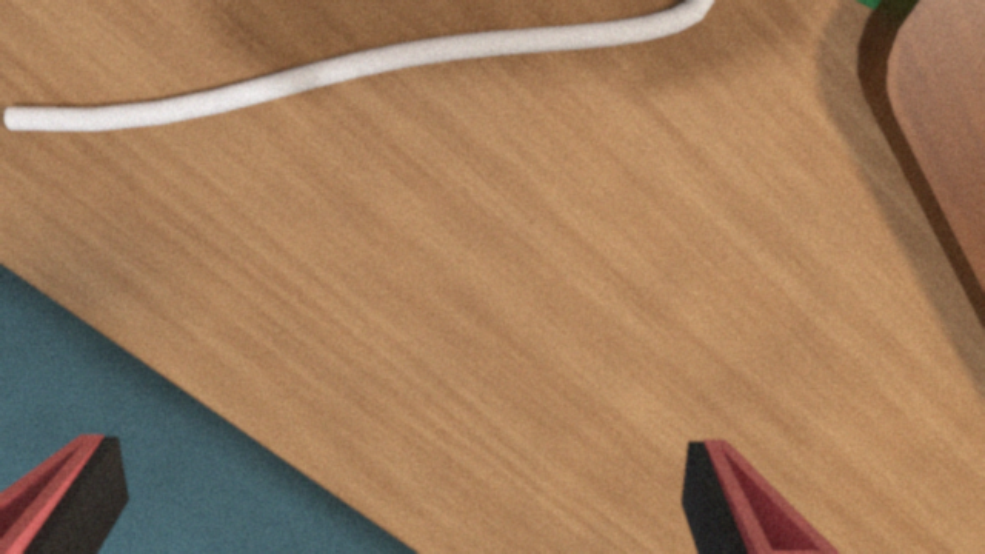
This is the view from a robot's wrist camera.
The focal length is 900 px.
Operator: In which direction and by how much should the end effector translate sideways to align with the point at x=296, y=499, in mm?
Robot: Looks like 86 mm left.
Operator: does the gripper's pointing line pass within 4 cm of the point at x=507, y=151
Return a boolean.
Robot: true
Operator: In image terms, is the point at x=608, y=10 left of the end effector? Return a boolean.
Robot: false
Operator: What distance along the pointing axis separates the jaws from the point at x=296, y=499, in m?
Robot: Approx. 0.277 m.
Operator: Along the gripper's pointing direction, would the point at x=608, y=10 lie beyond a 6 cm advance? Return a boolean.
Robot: true
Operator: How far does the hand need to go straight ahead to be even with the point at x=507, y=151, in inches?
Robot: 5.8 in from the fingertips.
